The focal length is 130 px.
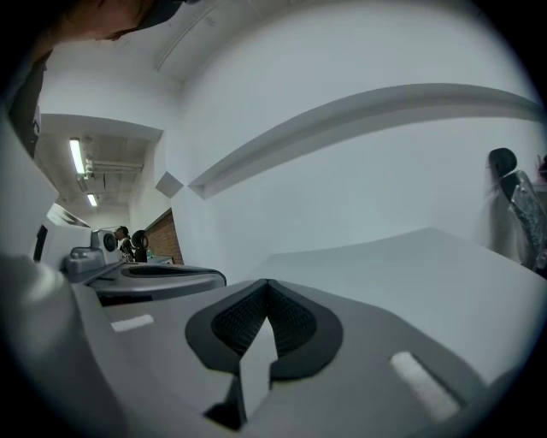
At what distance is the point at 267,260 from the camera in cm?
80.9

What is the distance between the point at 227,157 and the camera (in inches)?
34.12

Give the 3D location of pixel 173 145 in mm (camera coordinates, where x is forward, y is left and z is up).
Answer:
(1010, 993, 728)

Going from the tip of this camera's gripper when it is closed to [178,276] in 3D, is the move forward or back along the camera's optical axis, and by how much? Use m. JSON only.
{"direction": "back", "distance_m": 0.022}

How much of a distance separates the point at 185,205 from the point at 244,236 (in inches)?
26.00

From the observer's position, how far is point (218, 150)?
852 millimetres

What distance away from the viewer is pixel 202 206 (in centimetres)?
119.3

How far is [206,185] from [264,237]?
0.80 m

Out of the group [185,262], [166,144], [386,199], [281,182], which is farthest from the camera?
[185,262]

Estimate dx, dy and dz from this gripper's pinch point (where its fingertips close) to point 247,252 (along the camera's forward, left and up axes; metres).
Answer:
(0.924, 0.201, -0.239)

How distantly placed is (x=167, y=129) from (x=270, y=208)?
1368 mm

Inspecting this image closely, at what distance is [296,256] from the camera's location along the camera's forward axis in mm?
759

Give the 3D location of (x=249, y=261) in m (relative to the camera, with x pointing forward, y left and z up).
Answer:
(1.028, 0.188, -0.364)

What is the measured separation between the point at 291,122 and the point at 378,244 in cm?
81.3

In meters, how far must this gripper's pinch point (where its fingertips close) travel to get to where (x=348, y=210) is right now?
0.71

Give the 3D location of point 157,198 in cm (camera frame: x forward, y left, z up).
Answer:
(167.0, 185.8, 29.9)

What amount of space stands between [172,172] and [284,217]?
1089 millimetres

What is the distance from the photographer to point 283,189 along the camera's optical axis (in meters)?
0.83

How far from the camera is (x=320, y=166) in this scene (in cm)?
70.8

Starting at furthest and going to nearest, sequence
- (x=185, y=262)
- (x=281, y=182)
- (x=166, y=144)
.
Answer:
1. (x=185, y=262)
2. (x=166, y=144)
3. (x=281, y=182)

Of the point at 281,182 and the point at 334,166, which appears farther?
the point at 281,182

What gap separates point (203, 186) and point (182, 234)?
55.5 centimetres

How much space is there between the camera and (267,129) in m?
0.67

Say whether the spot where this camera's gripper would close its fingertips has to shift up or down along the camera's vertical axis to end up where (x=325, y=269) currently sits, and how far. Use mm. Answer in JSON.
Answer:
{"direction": "down", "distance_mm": 169}

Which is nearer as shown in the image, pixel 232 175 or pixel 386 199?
pixel 386 199

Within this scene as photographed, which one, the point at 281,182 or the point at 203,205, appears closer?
the point at 281,182

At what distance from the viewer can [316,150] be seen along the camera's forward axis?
70.6cm
